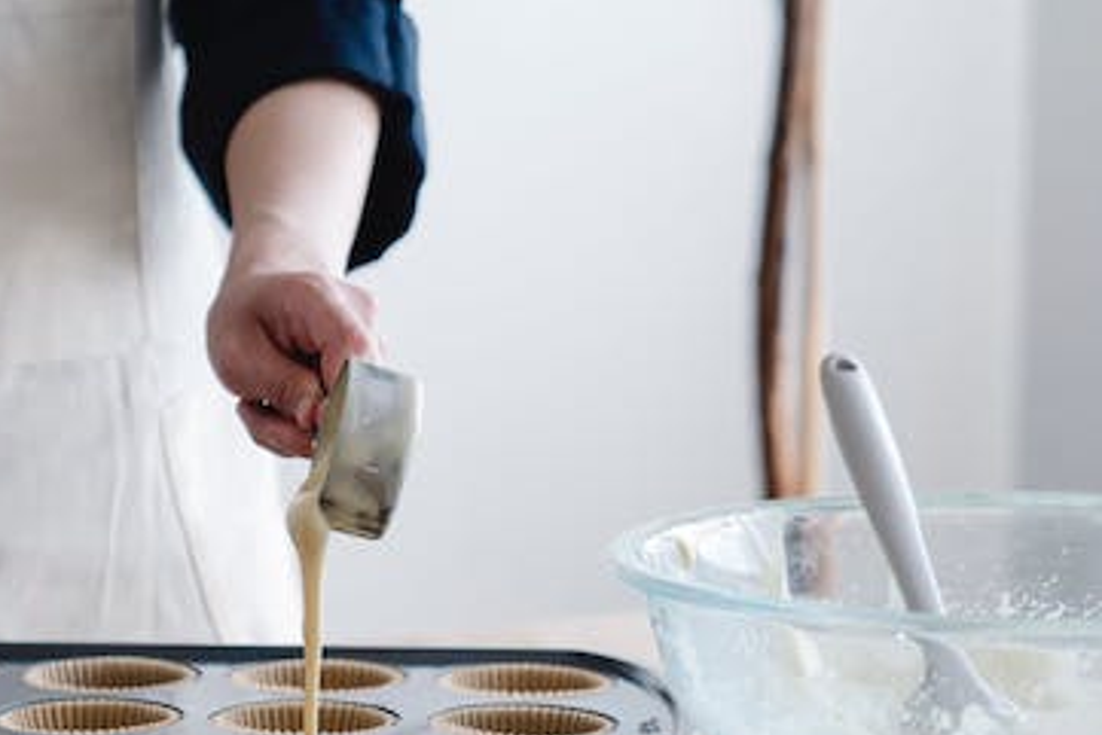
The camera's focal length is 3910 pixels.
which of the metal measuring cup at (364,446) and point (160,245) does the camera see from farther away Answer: point (160,245)
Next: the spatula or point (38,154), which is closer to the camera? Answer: spatula
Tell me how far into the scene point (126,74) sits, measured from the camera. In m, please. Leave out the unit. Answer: 2.10
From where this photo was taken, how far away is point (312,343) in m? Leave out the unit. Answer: 1.68
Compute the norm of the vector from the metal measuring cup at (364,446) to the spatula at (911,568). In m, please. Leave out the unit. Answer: 0.26
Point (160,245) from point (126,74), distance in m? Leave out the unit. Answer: 0.10
